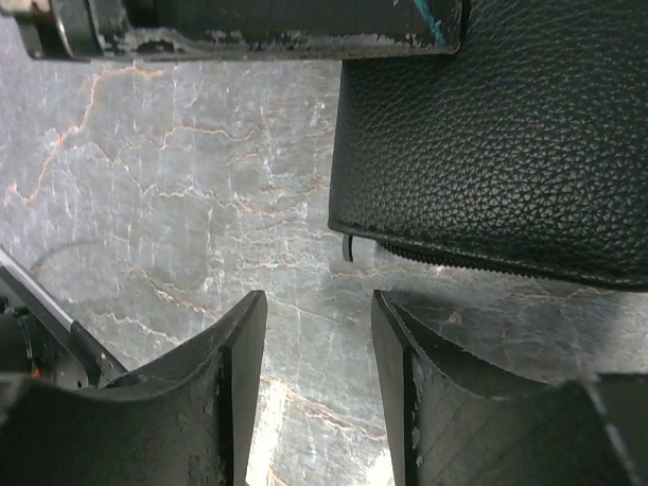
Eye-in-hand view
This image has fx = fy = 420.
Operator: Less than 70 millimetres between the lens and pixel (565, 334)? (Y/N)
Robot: N
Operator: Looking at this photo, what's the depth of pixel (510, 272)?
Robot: About 110 millimetres
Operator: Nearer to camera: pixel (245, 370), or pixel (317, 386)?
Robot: Pixel (245, 370)
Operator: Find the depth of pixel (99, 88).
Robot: About 268 millimetres
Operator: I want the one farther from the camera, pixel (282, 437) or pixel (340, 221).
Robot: Pixel (282, 437)
